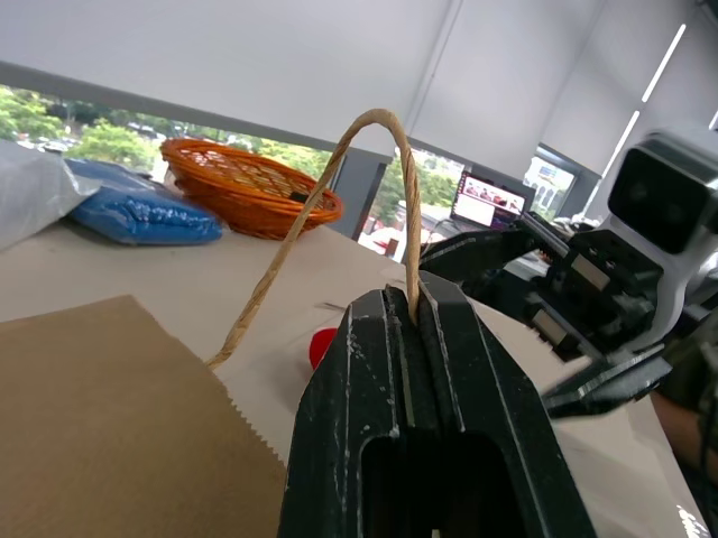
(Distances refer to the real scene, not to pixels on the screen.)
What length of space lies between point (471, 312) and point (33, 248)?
442 mm

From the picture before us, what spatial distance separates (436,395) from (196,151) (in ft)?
2.29

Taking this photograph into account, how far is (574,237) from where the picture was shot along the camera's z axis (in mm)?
199

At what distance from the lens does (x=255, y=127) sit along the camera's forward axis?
3.036 feet

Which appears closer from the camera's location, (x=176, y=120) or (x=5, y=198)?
(x=5, y=198)

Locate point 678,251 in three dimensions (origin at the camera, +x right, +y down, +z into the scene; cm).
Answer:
(12.7, -0.7, 17.5)

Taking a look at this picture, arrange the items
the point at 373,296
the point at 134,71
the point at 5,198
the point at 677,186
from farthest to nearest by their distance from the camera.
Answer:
the point at 134,71 > the point at 5,198 > the point at 677,186 > the point at 373,296

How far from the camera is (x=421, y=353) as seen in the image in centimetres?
7.1

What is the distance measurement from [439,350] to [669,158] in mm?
158

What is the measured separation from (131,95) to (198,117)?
126 millimetres

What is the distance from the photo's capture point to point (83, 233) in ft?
1.47

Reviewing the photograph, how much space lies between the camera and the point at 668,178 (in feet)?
0.56

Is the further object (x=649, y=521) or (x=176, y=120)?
(x=176, y=120)

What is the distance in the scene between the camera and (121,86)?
2.266 feet

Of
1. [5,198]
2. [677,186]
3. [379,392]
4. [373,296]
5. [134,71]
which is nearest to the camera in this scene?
[379,392]

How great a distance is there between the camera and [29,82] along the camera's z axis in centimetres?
58.8

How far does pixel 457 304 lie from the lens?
0.07 metres

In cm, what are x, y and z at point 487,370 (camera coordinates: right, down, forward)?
(1.8, 1.4, 6.4)

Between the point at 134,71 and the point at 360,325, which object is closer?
the point at 360,325

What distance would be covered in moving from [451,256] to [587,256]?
61 millimetres

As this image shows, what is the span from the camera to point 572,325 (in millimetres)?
197

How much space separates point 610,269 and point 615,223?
0.071 ft

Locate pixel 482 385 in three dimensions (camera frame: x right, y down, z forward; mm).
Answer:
(17, 16, 62)
